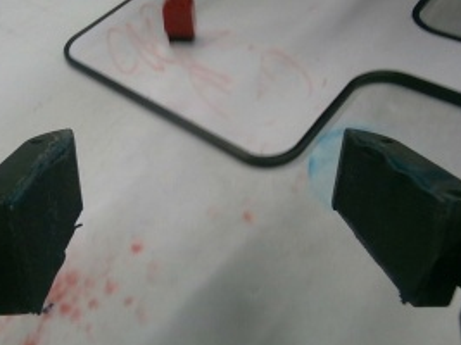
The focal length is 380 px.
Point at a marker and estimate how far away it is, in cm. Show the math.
Pixel: (178, 16)
Edges: (164, 6), (192, 6)
Span in the image = 192 - 164 = 28 px
True span ≈ 1.5 cm
Distance = focal length × true span / span in the image = 380 × 1.5 / 28 = 20.4 cm
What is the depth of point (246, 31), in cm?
21.5
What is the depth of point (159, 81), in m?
0.201
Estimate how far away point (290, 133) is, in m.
0.169
